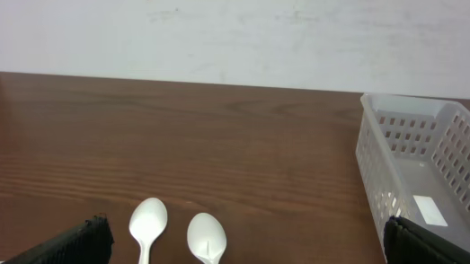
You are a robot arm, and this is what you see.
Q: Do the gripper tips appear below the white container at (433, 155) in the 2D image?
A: Yes
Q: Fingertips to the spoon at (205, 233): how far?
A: 21.1 cm
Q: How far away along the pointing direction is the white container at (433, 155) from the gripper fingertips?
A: 25.5 cm
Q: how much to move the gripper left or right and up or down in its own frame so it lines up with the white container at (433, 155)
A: Right: 24.6 cm / down: 12.5 cm
